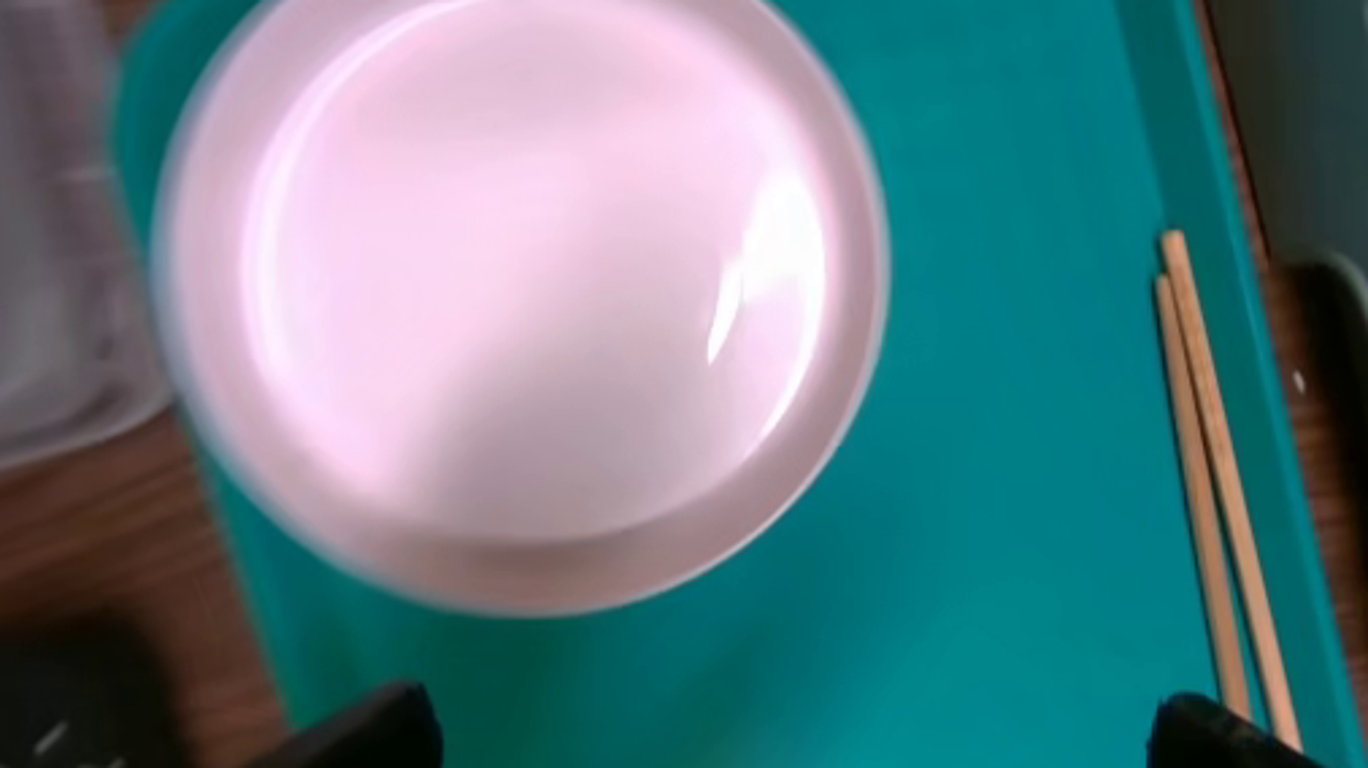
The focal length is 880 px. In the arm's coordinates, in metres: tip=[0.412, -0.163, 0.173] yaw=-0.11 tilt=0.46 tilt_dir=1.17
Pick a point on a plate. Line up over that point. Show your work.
Plate: at (525, 269)
Where the gripper would land: (715, 523)
Offset right in the picture ≈ -0.055 m
Offset up in the picture ≈ 0.073 m
Picture right, in the arm's axes = (cos(yaw), sin(yaw)) = (cos(-0.11), sin(-0.11)) = (0.994, -0.110)
Picture up, in the arm's axes = (-sin(yaw), cos(yaw)) = (0.110, 0.994)
Move = offset right · picture right + offset up · picture up = -0.055 · (0.994, -0.110) + 0.073 · (0.110, 0.994) = (-0.047, 0.079) m
Goal = tip + move = (0.412, -0.163) + (-0.047, 0.079) = (0.365, -0.084) m
Distance to move = √((-0.047)² + 0.079²) = 0.092 m
Lined up before the move (within 0.02 m)? 0.092 ≥ 0.02, so no
